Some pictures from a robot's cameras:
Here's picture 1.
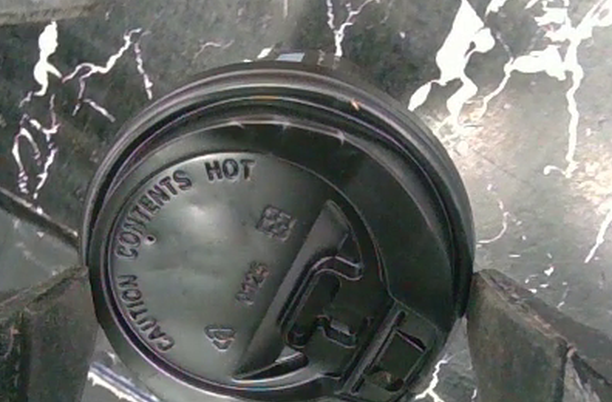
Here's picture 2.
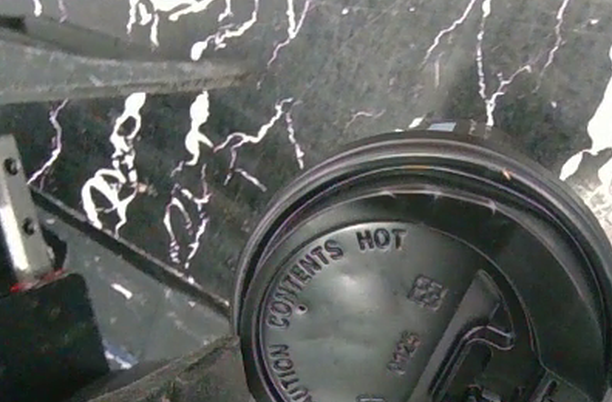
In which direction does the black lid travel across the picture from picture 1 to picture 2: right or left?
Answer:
right
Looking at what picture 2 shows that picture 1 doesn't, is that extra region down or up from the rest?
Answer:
up
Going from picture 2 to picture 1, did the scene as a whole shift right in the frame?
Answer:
no
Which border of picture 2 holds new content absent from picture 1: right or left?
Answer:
left
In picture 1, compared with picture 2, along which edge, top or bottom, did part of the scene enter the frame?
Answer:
bottom
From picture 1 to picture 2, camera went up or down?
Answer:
up
